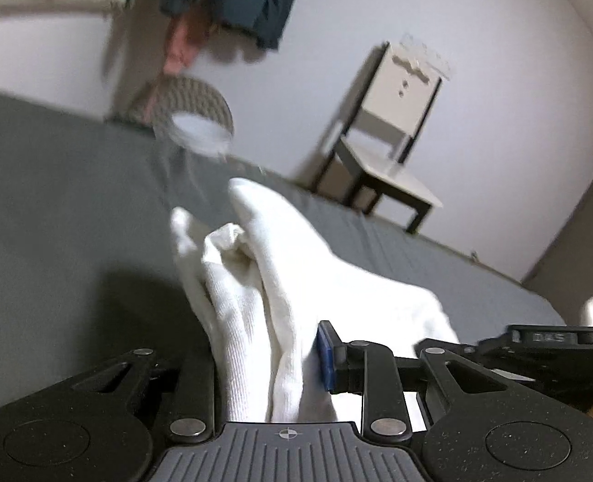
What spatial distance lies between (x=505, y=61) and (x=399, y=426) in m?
1.996

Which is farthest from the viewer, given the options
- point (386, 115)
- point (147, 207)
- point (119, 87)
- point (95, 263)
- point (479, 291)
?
point (386, 115)

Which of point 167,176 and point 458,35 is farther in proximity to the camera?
point 458,35

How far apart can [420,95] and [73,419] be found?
1.695 metres

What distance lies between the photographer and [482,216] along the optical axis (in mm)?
1908

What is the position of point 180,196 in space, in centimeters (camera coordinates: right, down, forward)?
(-13.9, -5.4, 39.8)

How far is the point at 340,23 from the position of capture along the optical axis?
1281mm

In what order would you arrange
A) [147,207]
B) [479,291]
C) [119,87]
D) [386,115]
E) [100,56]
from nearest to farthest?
[147,207] → [479,291] → [100,56] → [119,87] → [386,115]

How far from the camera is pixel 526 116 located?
158.0cm

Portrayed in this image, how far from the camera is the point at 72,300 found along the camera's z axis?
221mm

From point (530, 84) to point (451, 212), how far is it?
92.3 centimetres

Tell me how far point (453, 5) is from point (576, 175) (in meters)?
1.508

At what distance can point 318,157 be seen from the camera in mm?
1641

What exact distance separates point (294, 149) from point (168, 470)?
1.627 metres

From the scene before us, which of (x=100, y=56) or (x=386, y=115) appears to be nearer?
(x=100, y=56)

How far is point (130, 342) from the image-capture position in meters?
0.220

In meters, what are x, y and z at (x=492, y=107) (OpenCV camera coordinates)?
(1.055, -0.719, 1.547)

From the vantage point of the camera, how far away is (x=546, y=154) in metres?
1.719

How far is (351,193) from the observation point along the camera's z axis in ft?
4.047

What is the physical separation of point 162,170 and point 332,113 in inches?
49.42

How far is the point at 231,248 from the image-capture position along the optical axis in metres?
0.163

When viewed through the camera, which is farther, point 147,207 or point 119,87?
point 119,87

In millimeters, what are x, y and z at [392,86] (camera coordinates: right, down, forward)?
(432, -694, 1409)
